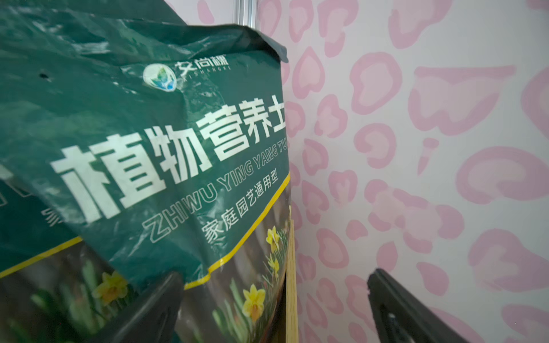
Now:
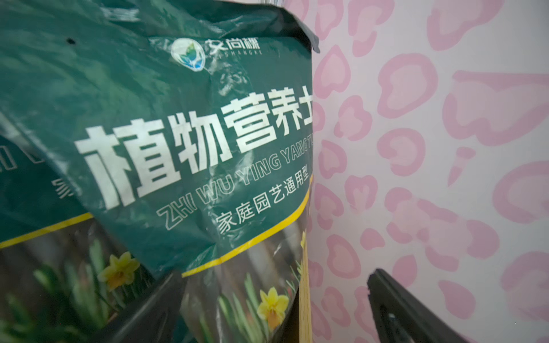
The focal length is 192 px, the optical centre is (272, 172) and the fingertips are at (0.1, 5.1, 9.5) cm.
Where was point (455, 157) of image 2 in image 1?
[422, 147]
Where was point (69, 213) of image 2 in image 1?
[60, 238]
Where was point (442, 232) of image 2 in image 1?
[416, 218]
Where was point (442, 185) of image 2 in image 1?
[413, 174]
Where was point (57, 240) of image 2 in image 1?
[51, 265]
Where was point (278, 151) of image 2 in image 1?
[251, 158]
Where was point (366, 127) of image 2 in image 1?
[343, 124]
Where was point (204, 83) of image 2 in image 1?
[177, 101]
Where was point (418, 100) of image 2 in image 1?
[386, 96]
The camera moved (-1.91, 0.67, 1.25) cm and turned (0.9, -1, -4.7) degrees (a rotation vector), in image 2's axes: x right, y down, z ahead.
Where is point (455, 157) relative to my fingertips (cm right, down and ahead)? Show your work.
Same point in image 1: (422, 147)
Lens distortion: small
Corrected for the turn = (422, 147) rotated by (-0.9, 1, 4.7) degrees = (429, 162)
Parallax in x = 429 - 455 = -26 px
Pixels from centre = 429 - 272 = 157 px
Depth = (focal length × move right - pixels from centre × move ahead) / parallax = (192 × (-1.91) - 157 × 1.25) / (-26) = (-366.72 - 196.25) / (-26) = -562.97 / (-26) = 21.7 cm
Right of the camera = (x - centre x) × depth / focal length = (455 - 272) × 21.7 / 192 = 20.7 cm
Down from the camera = (y - centre y) × depth / focal length = (157 - 172) × 21.7 / 192 = -1.7 cm
Offset = (right, down, depth) - fingertips = (20.7, -1.7, 21.7) - (0.1, 5.1, 9.5) = (20.6, -6.8, 12.2) cm
Between the fingers? no
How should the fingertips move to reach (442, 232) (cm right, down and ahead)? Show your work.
Same point in image 1: (416, 218)
Lens distortion: small
Corrected for the turn = (416, 218) rotated by (-0.9, 1, 4.7) degrees = (417, 234)
Parallax in x = 417 - 442 = -25 px
Pixels from centre = 417 - 272 = 145 px
Depth = (focal length × move right - pixels from centre × move ahead) / parallax = (192 × (-1.91) - 145 × 1.25) / (-25) = (-366.72 - 181.25) / (-25) = -547.97 / (-25) = 21.9 cm
Right of the camera ≈ 19.4 cm
Down from the camera ≈ 6.4 cm
Offset = (right, down, depth) - fingertips = (19.4, 6.4, 21.9) - (0.1, 5.1, 9.5) = (19.3, 1.3, 12.4) cm
Between the fingers? no
